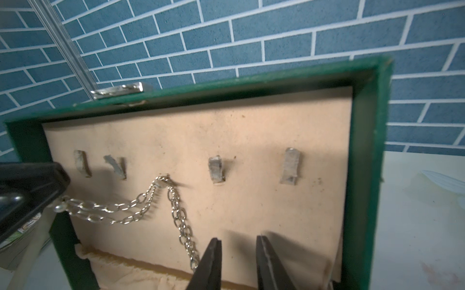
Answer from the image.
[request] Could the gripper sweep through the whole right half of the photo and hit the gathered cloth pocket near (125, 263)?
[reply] no
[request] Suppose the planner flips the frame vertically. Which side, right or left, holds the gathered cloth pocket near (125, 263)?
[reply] left
